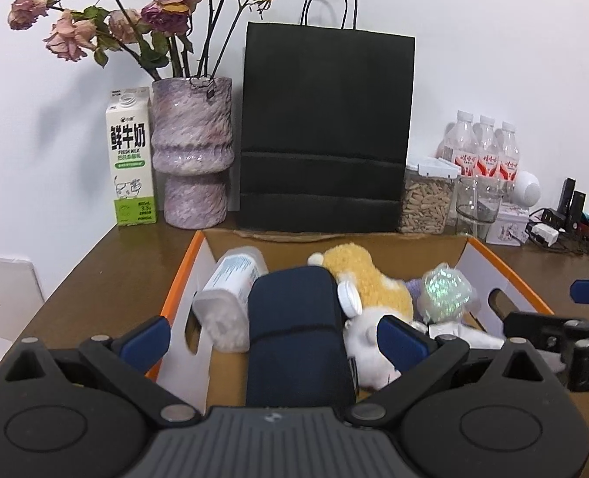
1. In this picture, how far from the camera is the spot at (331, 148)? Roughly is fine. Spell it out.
forty-seven centimetres
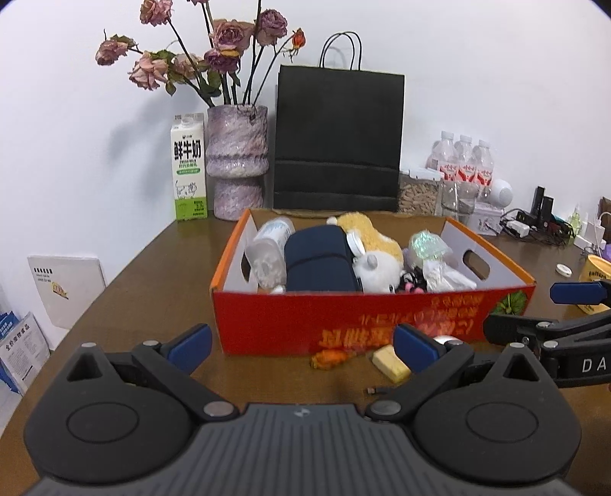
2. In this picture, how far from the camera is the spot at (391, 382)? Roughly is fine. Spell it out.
twenty-two centimetres
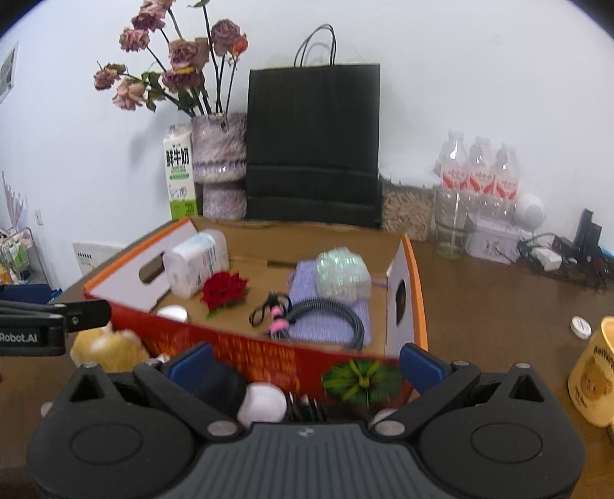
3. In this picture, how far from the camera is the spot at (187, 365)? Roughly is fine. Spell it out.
ten centimetres
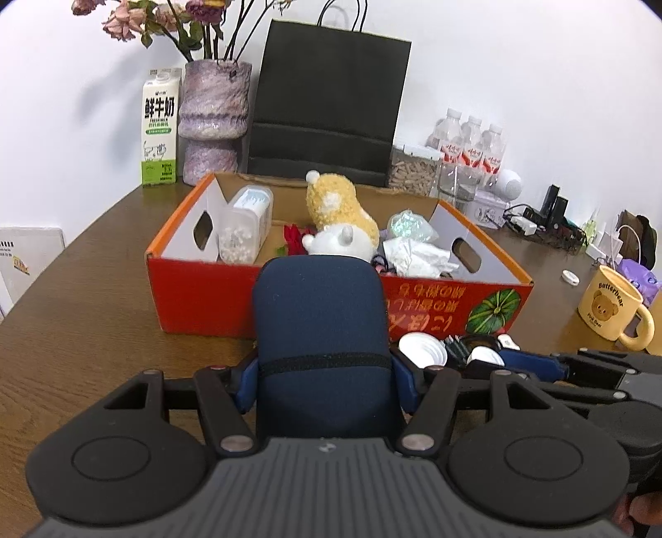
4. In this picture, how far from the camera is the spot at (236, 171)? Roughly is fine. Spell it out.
fifty-six centimetres
